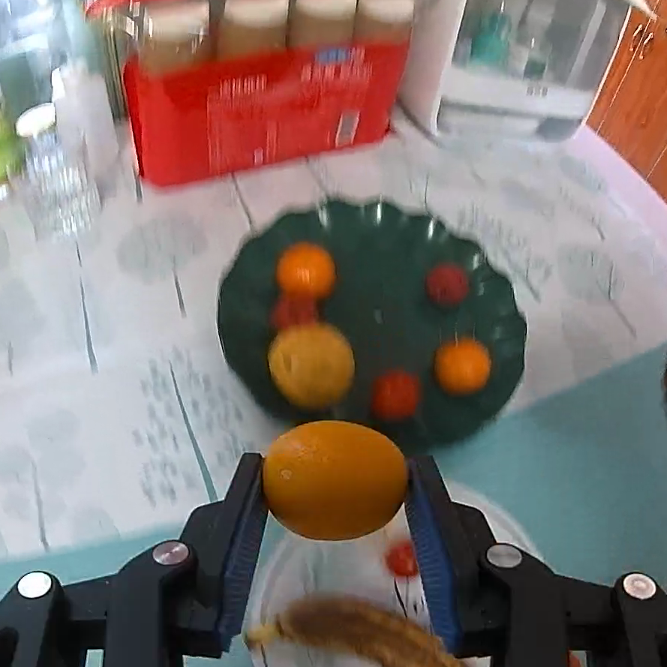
the large yellow fruit at (334, 481) width (real)	36 mm
which nearer the red fruit at (397, 389) or the large yellow fruit at (334, 481)	the large yellow fruit
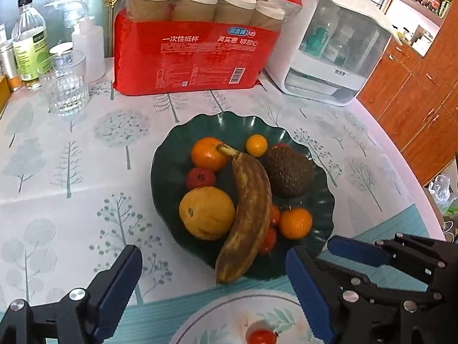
which nearer the large yellow fruit at (207, 211) or the red fruit at (199, 177)	the large yellow fruit
